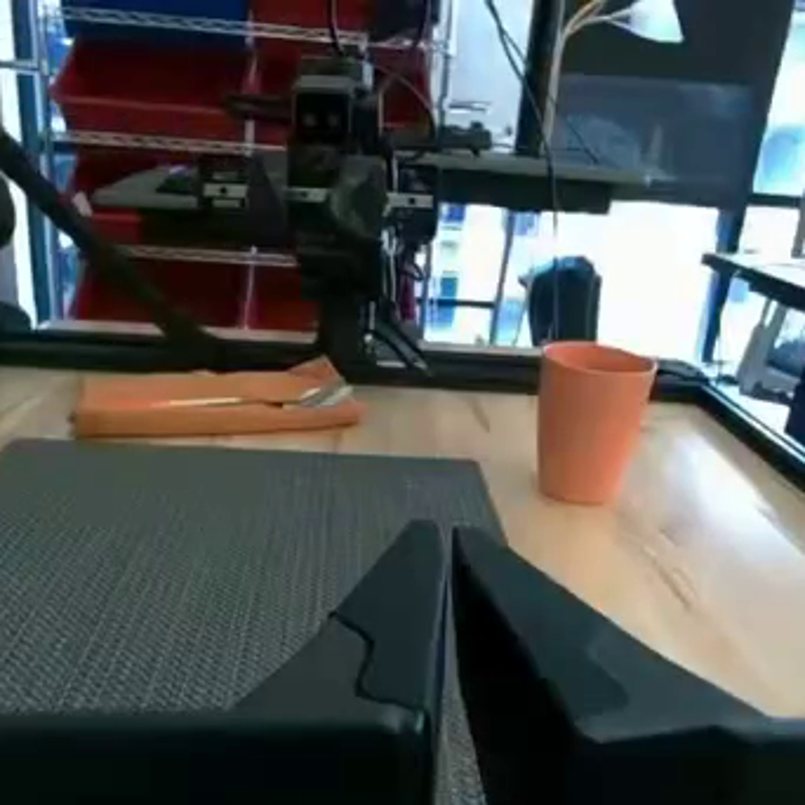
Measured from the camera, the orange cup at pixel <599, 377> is 502 mm away.
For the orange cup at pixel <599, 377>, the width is 69 mm.
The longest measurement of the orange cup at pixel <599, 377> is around 117 mm.
